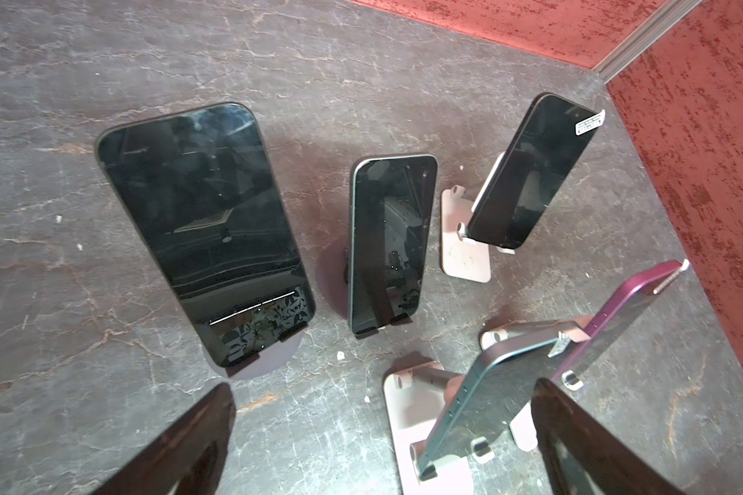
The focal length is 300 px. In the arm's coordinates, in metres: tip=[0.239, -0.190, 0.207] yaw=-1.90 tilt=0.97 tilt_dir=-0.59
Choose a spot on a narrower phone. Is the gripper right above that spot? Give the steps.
Narrower phone: pixel (391, 244)
Going straight down, the gripper lands at: (304, 386)
Error right in the picture ≈ 0.045 m
Error up in the picture ≈ 0.095 m
Picture right, in the arm's axes = (cos(yaw), sin(yaw)) = (cos(-1.90), sin(-1.90)) = (-0.323, -0.946)
Picture up, in the arm's axes = (-sin(yaw), cos(yaw)) = (0.946, -0.323)
Move = error right * picture right + error up * picture up = 0.045 * (-0.323, -0.946) + 0.095 * (0.946, -0.323) = (0.075, -0.073) m
New position = tip + move = (0.239, -0.190) + (0.075, -0.073) = (0.314, -0.263) m
Distance to move = sqrt(0.075^2 + (-0.073)^2) = 0.105 m
Lined up (within 0.02 m)? 0.105 >= 0.02, so no
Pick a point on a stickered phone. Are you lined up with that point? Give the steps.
Stickered phone: pixel (531, 169)
Going straight down, the gripper lands at: (304, 386)
Error right in the picture ≈ 0.179 m
Error up in the picture ≈ 0.175 m
Picture right, in the arm's axes = (cos(yaw), sin(yaw)) = (cos(-1.90), sin(-1.90)) = (-0.323, -0.946)
Picture up, in the arm's axes = (-sin(yaw), cos(yaw)) = (0.946, -0.323)
Move = error right * picture right + error up * picture up = 0.179 * (-0.323, -0.946) + 0.175 * (0.946, -0.323) = (0.108, -0.226) m
New position = tip + move = (0.239, -0.190) + (0.108, -0.226) = (0.347, -0.416) m
Distance to move = sqrt(0.108^2 + (-0.226)^2) = 0.250 m
Lined up (within 0.02 m)? 0.250 >= 0.02, so no
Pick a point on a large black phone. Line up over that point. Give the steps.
Large black phone: pixel (204, 234)
Going straight down, the gripper lands at: (304, 386)
Error right in the picture ≈ -0.077 m
Error up in the picture ≈ 0.072 m
Picture right, in the arm's axes = (cos(yaw), sin(yaw)) = (cos(-1.90), sin(-1.90)) = (-0.323, -0.946)
Picture up, in the arm's axes = (-sin(yaw), cos(yaw)) = (0.946, -0.323)
Move = error right * picture right + error up * picture up = -0.077 * (-0.323, -0.946) + 0.072 * (0.946, -0.323) = (0.093, 0.050) m
New position = tip + move = (0.239, -0.190) + (0.093, 0.050) = (0.332, -0.140) m
Distance to move = sqrt(0.093^2 + 0.050^2) = 0.106 m
Already lined up (within 0.02 m)? 0.106 >= 0.02, so no
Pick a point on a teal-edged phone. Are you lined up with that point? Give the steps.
Teal-edged phone: pixel (481, 400)
Going straight down, the gripper lands at: (304, 386)
Error right in the picture ≈ 0.080 m
Error up in the picture ≈ -0.005 m
Picture right, in the arm's axes = (cos(yaw), sin(yaw)) = (cos(-1.90), sin(-1.90)) = (-0.323, -0.946)
Picture up, in the arm's axes = (-sin(yaw), cos(yaw)) = (0.946, -0.323)
Move = error right * picture right + error up * picture up = 0.080 * (-0.323, -0.946) + (-0.005) * (0.946, -0.323) = (-0.031, -0.074) m
New position = tip + move = (0.239, -0.190) + (-0.031, -0.074) = (0.208, -0.264) m
Distance to move = sqrt((-0.031)^2 + (-0.074)^2) = 0.080 m
Lined up (within 0.02 m)? 0.080 >= 0.02, so no
